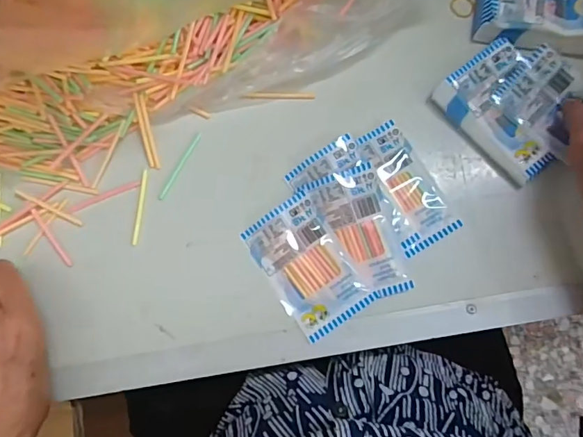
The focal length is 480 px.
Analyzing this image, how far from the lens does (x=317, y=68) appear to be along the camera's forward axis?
0.387m

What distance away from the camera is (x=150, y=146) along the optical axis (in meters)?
0.401

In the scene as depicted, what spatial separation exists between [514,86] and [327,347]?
0.864 feet

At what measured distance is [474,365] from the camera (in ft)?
1.603

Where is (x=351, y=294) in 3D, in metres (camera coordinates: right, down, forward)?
(0.047, 0.059, 0.376)

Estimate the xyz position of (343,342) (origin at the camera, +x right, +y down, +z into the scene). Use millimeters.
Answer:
(41, 97, 380)

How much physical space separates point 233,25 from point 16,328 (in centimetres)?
28.1

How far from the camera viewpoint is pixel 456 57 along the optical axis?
15.81 inches

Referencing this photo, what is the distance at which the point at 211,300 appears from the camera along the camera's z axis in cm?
39.1

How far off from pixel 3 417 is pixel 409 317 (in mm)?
294

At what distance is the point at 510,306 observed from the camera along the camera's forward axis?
37.7cm

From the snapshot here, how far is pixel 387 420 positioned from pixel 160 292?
8.22 inches

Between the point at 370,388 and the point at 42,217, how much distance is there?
12.04 inches

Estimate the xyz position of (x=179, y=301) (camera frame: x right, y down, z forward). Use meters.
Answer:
(-0.090, 0.067, 0.391)

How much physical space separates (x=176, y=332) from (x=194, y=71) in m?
0.211

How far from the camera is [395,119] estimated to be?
0.397 m

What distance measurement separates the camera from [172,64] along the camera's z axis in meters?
0.394

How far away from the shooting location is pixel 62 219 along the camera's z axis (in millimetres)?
399
